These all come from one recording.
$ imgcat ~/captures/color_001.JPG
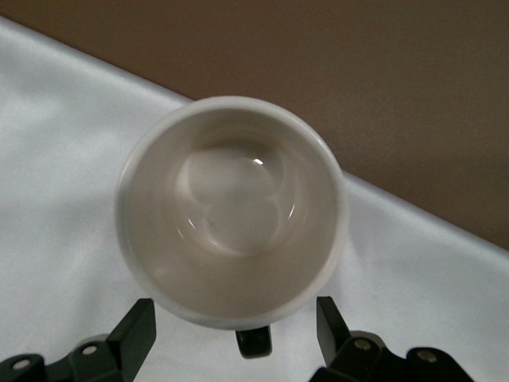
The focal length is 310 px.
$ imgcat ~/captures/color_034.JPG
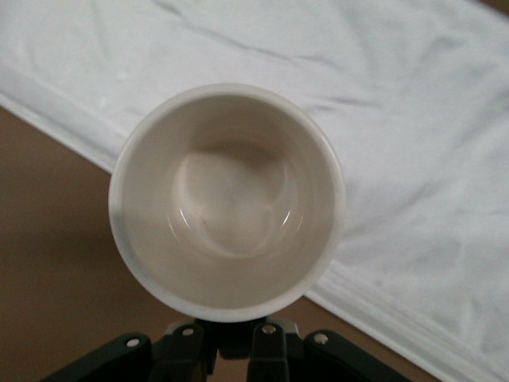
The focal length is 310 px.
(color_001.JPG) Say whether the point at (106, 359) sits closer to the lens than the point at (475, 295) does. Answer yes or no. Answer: Yes
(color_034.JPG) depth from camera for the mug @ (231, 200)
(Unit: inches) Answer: The depth is 7.6 in.
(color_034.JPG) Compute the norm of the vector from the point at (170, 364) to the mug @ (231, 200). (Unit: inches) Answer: Straight line: 4.4 in.
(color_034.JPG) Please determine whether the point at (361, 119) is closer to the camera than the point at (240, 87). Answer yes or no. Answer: No
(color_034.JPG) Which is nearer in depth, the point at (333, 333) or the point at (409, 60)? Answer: The point at (333, 333), by the look of it.
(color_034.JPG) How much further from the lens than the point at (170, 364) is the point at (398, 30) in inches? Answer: About 9.3 in further away.
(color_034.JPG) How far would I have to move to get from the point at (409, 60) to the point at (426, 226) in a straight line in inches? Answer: That's roughly 7.0 in.
